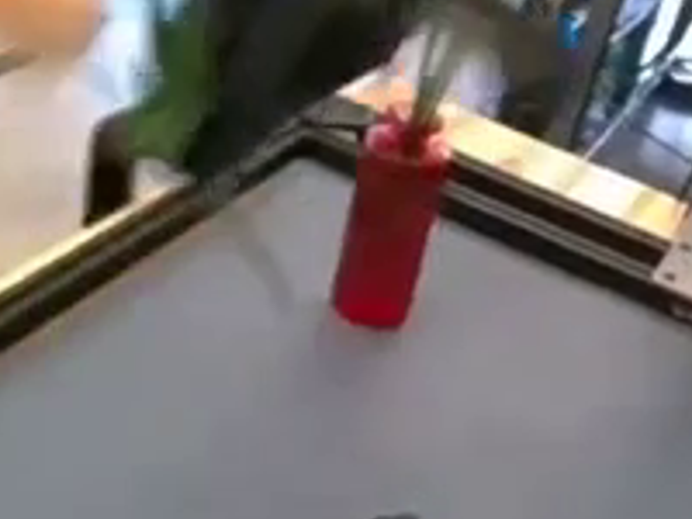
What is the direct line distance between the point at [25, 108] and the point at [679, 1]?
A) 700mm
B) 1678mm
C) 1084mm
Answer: B
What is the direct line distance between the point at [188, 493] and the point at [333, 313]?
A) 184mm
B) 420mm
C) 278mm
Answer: A
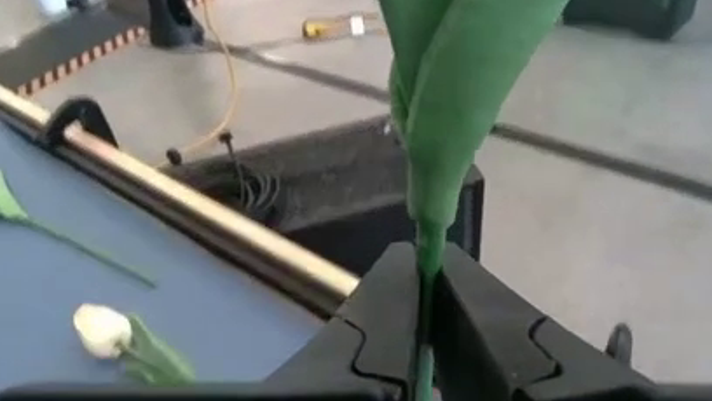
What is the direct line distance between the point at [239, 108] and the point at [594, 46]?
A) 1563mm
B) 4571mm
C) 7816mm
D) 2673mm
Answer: A
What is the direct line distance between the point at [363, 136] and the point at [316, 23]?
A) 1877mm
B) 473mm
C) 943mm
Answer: A
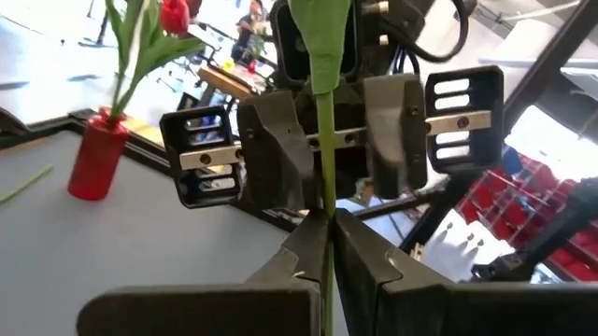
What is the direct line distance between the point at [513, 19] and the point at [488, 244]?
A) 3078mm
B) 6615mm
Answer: A
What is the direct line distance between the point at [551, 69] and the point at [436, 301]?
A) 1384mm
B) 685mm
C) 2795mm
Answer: B
